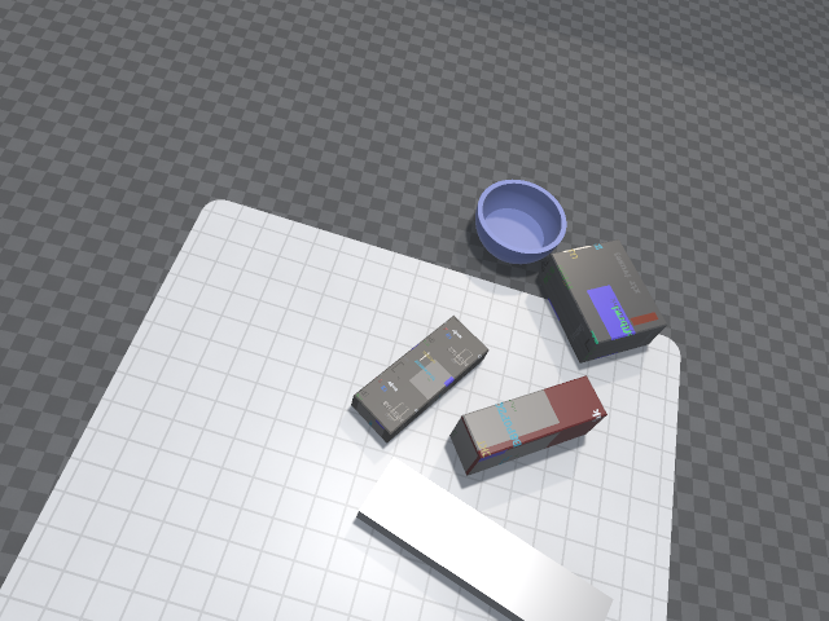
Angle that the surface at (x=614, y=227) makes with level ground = 0°
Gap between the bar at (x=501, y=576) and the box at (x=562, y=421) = 2 cm
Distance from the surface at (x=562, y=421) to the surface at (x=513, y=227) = 15 cm
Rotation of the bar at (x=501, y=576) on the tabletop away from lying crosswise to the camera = 31°
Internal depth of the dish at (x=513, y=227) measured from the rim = 2 cm
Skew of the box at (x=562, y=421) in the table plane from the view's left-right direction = 22°
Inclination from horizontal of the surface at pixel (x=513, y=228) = 0°
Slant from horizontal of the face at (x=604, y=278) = 0°
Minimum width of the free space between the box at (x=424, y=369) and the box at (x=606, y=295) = 6 cm
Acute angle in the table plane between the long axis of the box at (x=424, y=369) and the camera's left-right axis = 44°
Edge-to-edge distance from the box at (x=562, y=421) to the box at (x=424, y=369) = 2 cm
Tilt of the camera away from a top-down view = 31°
